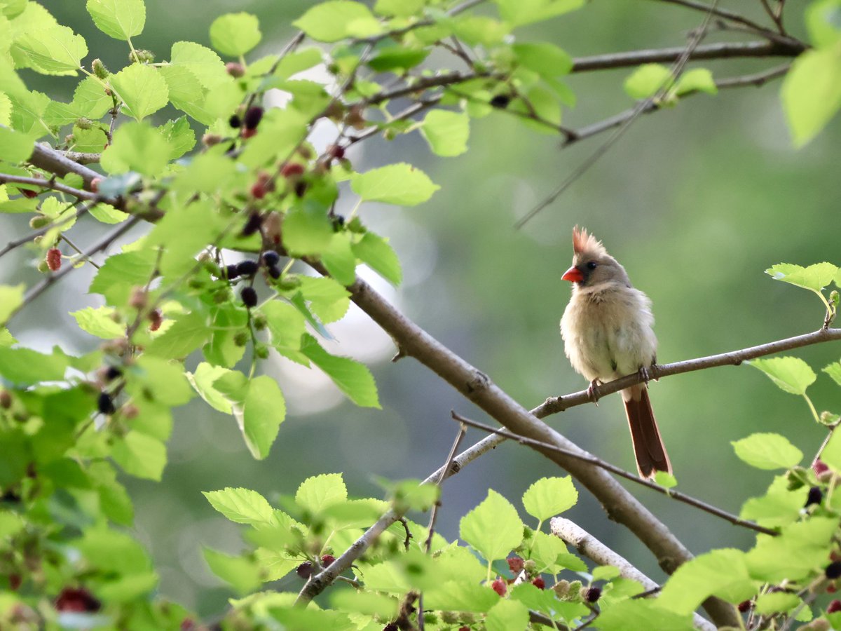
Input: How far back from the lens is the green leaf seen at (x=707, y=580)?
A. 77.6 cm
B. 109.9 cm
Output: B. 109.9 cm
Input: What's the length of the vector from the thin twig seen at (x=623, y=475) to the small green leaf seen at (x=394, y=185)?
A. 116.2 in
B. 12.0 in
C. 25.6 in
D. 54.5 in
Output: B. 12.0 in
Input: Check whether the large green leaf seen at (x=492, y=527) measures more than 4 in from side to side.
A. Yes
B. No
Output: B. No
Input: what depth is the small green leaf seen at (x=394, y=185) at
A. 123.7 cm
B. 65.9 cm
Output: A. 123.7 cm
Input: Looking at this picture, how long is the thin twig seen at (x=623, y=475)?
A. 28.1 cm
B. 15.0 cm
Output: A. 28.1 cm
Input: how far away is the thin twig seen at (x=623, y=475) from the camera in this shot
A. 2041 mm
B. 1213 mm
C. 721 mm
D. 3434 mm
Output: B. 1213 mm
